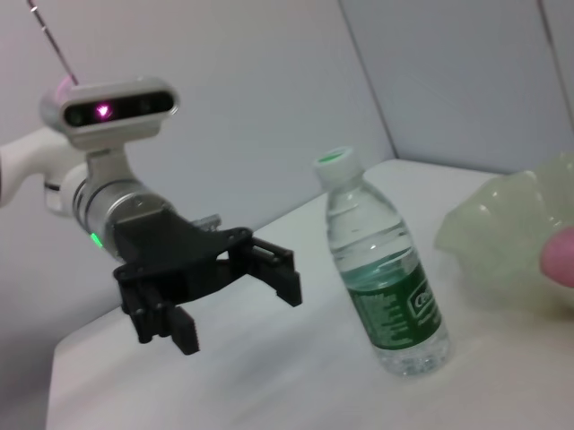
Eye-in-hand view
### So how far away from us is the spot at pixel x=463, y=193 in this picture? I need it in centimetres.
67.8 centimetres.

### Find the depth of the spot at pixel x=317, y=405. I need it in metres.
0.429 metres.

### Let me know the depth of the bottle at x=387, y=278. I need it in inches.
15.2 inches.

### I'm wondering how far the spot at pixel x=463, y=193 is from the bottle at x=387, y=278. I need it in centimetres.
33.3 centimetres.

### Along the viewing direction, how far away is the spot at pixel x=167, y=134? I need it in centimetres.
78.9 centimetres.

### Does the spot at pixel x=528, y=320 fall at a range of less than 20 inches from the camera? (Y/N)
Y.

